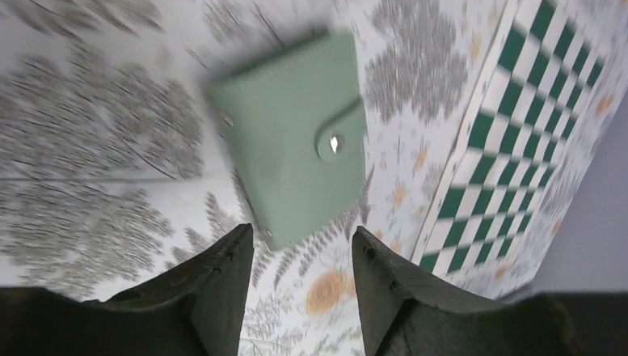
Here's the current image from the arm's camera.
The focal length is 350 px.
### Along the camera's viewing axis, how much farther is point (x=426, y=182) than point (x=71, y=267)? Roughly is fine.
around 16 centimetres

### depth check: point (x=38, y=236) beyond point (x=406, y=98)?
no

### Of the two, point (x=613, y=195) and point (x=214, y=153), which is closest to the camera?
point (x=214, y=153)

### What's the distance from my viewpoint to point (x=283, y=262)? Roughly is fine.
around 23 centimetres

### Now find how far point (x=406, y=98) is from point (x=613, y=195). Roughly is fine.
around 64 centimetres

